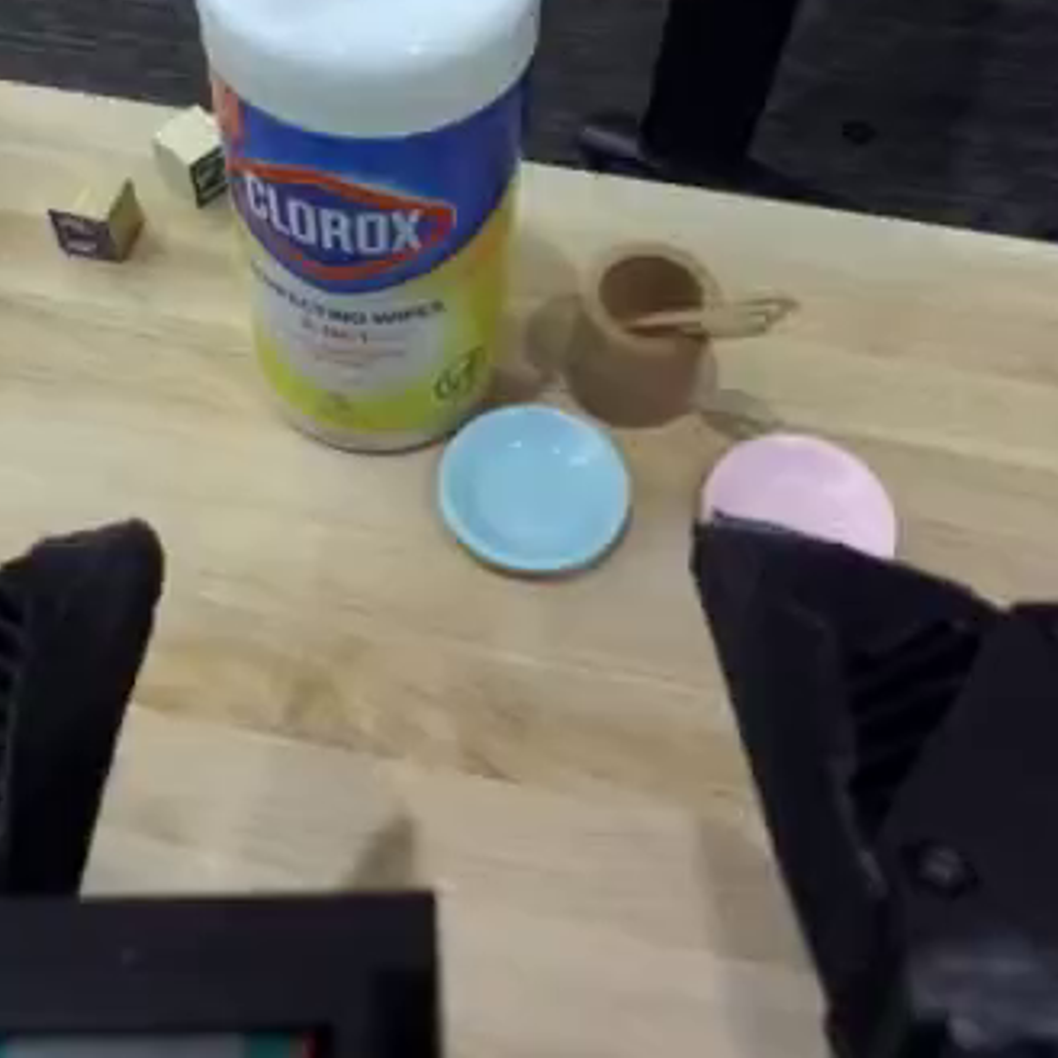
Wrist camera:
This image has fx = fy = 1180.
The brown cup near (x=638, y=377) from the small blue plate near (x=538, y=493), distance? Reply in plain English. Answer: I get 0.06m.
I'd like to know the width of the small blue plate near (x=538, y=493). Reply in plain English. Answer: Best guess: 0.08m.
Tell me how far into the scene the small blue plate near (x=538, y=493) sits, measured from the camera. Reply in plain English. Answer: 0.49m.
